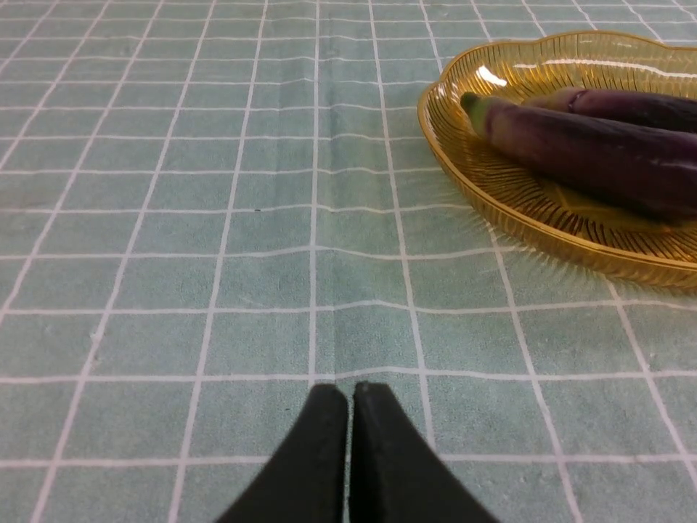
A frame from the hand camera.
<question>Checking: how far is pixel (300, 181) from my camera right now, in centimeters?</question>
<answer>37.8 centimeters.</answer>
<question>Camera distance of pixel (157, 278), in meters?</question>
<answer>0.313 meters.</answer>
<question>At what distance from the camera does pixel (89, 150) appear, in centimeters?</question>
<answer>39.8 centimeters.</answer>
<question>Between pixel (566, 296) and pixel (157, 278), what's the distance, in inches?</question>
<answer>7.6 inches.</answer>
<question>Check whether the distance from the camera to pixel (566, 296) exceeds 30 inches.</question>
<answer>No.</answer>
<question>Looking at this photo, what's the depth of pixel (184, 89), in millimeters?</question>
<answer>461 millimeters.</answer>
